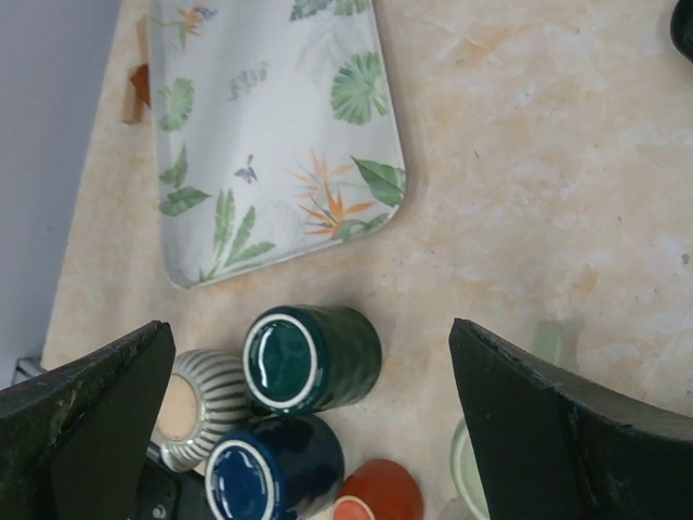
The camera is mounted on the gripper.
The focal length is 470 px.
Give me the range from the camera to point (325, 246). (Unit: centimeters) A rough figure will do. Return JSON.
Answer:
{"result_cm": 42}
How far is point (196, 478) from where the picture was taken in centimeters? A rough figure will do. Return JSON.
Answer:
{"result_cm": 49}
I'd like to know the distance between point (406, 463) and point (99, 416). (Unit: centimeters) A rough figure will do. Return JSON.
Answer:
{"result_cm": 32}
How far does point (226, 404) sit from point (196, 478) in centimeters? A rough figure will do. Return JSON.
Answer:
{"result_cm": 15}
I want to know how far point (406, 463) is from the camera. (Unit: centimeters) A rough figure will do. Return JSON.
Answer:
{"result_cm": 38}
